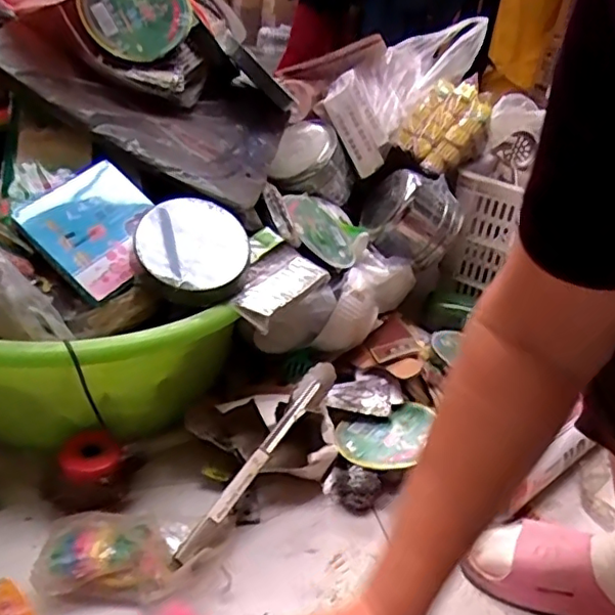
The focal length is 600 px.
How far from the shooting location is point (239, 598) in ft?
1.897

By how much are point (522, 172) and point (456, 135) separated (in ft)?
0.669

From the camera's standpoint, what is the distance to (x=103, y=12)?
2.413 ft

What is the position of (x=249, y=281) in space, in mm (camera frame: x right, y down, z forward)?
(-68, -30, 703)

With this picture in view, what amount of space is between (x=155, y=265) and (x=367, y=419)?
0.335 meters

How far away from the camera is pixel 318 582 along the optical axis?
61.2cm

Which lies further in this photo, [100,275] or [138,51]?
[138,51]

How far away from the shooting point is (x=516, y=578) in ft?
1.974

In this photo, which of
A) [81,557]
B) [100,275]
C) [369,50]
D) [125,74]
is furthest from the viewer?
[369,50]

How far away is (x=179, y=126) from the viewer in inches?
30.71

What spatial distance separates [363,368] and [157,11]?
540 millimetres

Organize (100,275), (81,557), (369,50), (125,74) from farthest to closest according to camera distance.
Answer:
(369,50) → (125,74) → (100,275) → (81,557)

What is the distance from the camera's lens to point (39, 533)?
0.628 metres

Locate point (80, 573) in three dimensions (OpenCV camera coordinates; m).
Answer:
(-0.208, 0.244, 0.553)

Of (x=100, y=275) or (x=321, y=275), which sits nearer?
(x=100, y=275)

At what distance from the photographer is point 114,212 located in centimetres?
69.8

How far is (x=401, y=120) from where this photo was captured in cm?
98.7

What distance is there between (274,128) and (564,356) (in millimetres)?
611

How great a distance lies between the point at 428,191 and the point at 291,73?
314mm

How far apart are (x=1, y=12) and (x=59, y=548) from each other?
0.635m

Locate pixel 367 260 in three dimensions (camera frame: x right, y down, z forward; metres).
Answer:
(0.090, -0.070, 0.899)

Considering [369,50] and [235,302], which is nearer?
[235,302]

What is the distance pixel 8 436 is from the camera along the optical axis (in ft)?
2.247
